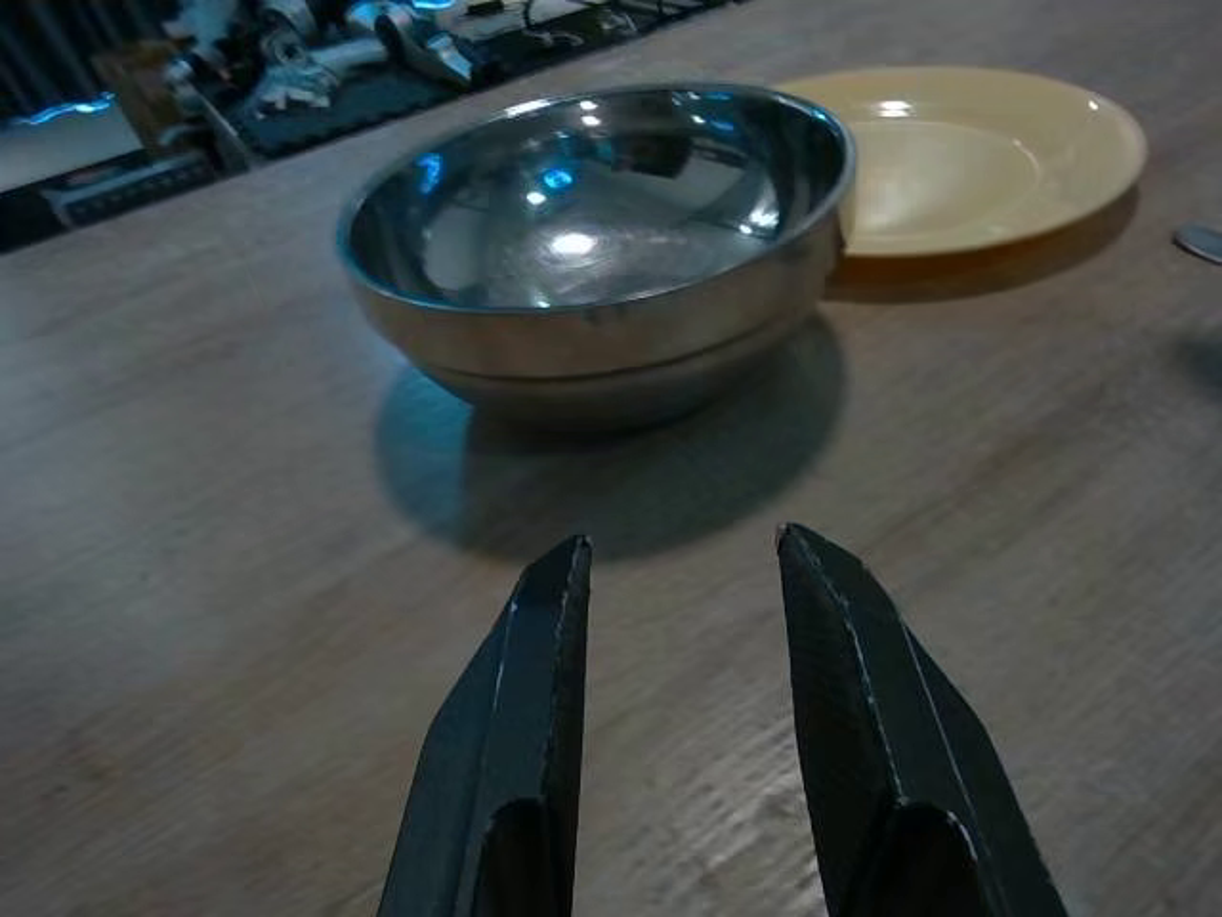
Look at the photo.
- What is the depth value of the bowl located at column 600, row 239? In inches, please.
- It's roughly 11.1 inches from the lens.
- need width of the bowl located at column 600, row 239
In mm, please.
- Just about 133 millimeters.
